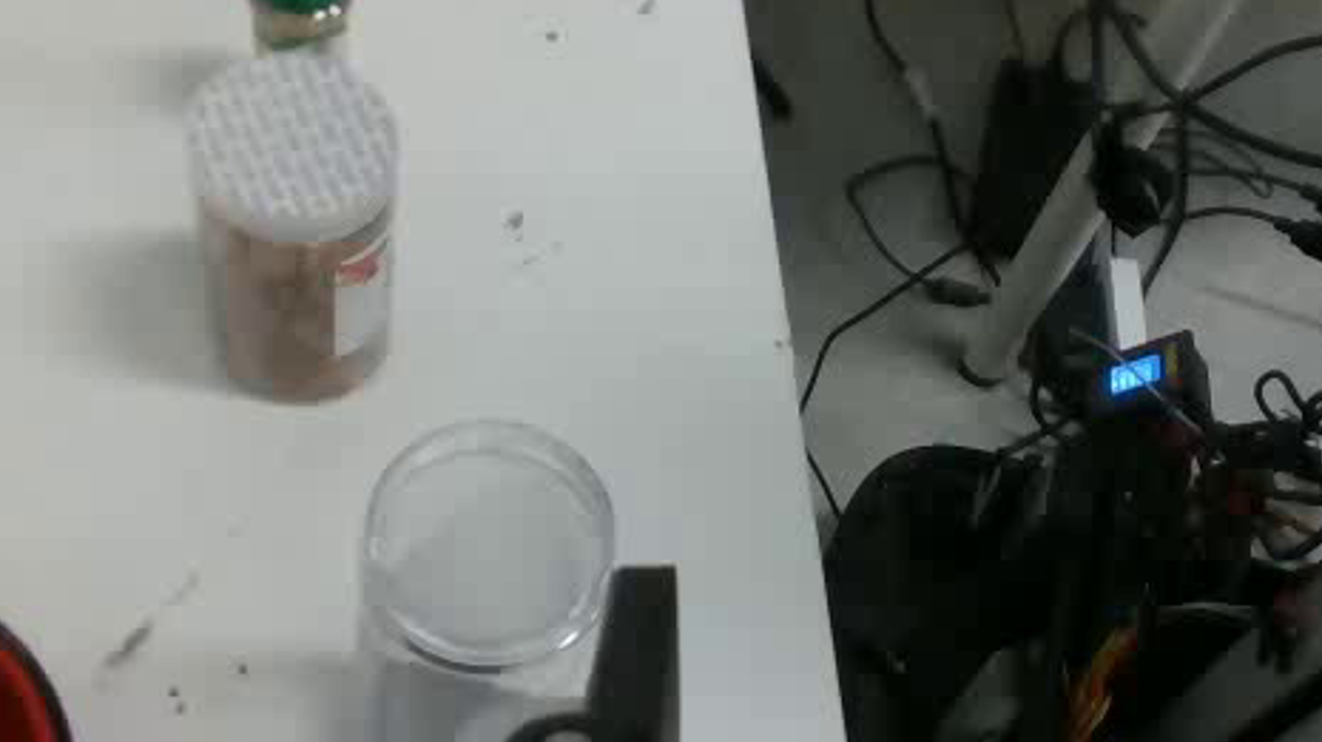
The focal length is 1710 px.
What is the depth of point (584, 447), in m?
0.647
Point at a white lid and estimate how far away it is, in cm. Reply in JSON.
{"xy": [291, 137], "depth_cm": 54.4}
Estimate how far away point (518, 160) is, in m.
0.707
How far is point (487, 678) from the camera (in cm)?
42.9
